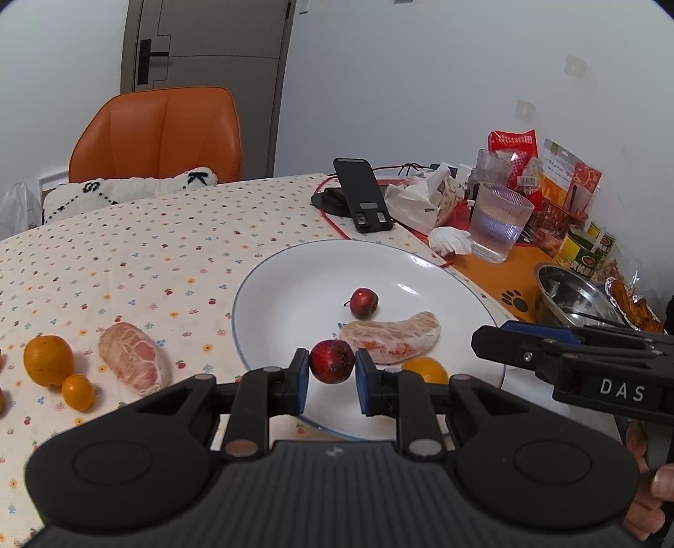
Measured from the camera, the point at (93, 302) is 9.1 in away.
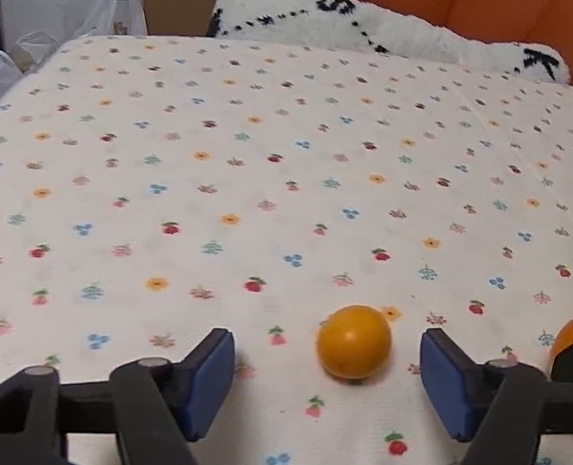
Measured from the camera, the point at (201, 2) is 55.9 in away.
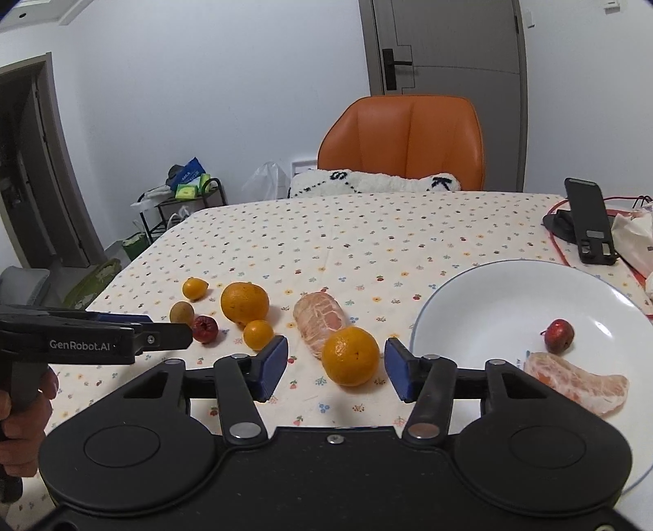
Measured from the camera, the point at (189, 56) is 54.7 in away.
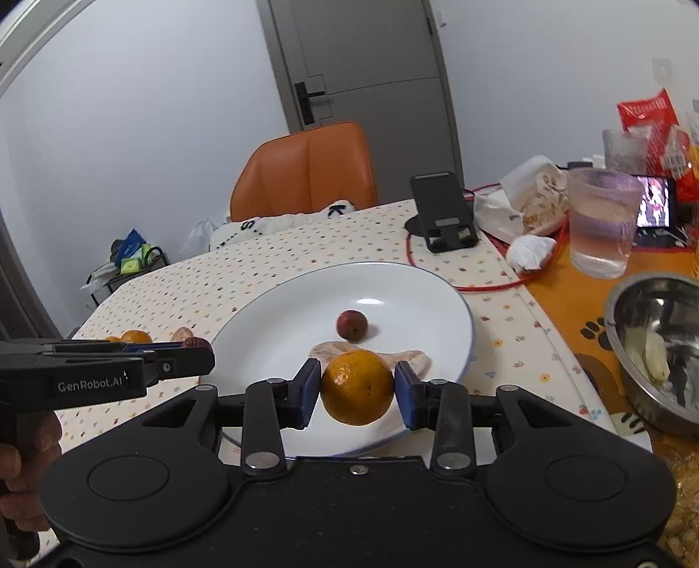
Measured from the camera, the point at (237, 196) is 35.4 in away.
